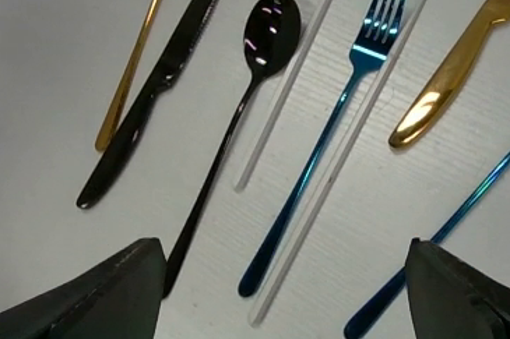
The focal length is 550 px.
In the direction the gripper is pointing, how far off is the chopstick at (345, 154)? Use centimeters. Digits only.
14.6
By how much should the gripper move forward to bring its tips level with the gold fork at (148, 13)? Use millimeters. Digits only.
263
